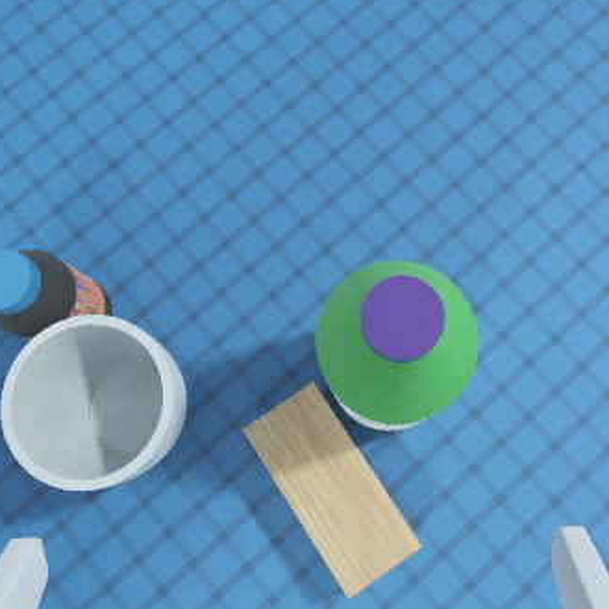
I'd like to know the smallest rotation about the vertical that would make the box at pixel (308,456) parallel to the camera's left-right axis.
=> Approximately 57 degrees.
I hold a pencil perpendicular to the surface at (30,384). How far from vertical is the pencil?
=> Approximately 87 degrees.
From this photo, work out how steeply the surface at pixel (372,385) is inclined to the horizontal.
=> Approximately 61 degrees.
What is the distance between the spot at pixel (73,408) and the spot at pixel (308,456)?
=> Approximately 14 cm.
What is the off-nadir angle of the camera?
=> Approximately 11 degrees.
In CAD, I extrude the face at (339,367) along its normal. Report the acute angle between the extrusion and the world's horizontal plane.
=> Approximately 28 degrees.
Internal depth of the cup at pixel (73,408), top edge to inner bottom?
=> Approximately 8 cm.
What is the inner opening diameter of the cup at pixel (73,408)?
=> Approximately 8 cm.
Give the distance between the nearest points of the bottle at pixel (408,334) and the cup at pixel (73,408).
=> Approximately 7 cm.
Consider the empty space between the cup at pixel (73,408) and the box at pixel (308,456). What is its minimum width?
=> Approximately 3 cm.
